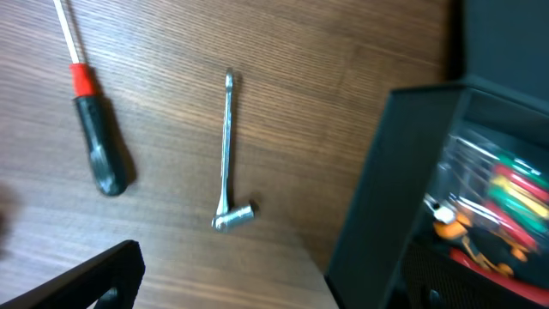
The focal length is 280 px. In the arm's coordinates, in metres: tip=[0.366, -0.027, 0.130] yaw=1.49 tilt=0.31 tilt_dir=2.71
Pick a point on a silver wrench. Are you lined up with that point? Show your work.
Silver wrench: at (227, 219)
Where the gripper would land: (254, 168)
Offset right in the image ≈ -0.023 m
Offset up in the image ≈ -0.040 m
Image right, in the arm's axes = (cos(yaw), sin(yaw)) = (cos(1.49), sin(1.49)) = (0.081, 0.997)
Image up, in the arm's axes = (-sin(yaw), cos(yaw)) = (-0.997, 0.081)
Move = offset right × image right + offset up × image up = -0.023 × (0.081, 0.997) + (-0.040) × (-0.997, 0.081) = (0.038, -0.026) m
Goal = tip + move = (0.366, -0.027) + (0.038, -0.026) = (0.404, -0.053) m
Distance to move = √(0.038² + (-0.026)²) = 0.046 m
Lined up (within 0.02 m)? 0.046 ≥ 0.02, so no
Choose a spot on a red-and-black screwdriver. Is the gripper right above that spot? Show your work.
Red-and-black screwdriver: at (105, 160)
Where the gripper would land: (254, 168)
Offset right in the image ≈ -0.109 m
Offset up in the image ≈ 0.011 m
Image right, in the arm's axes = (cos(yaw), sin(yaw)) = (cos(1.49), sin(1.49)) = (0.081, 0.997)
Image up, in the arm's axes = (-sin(yaw), cos(yaw)) = (-0.997, 0.081)
Move = offset right × image right + offset up × image up = -0.109 × (0.081, 0.997) + 0.011 × (-0.997, 0.081) = (-0.020, -0.108) m
Goal = tip + move = (0.366, -0.027) + (-0.020, -0.108) = (0.346, -0.135) m
Distance to move = √((-0.020)² + (-0.108)²) = 0.110 m
Lined up (within 0.02 m)? 0.110 ≥ 0.02, so no
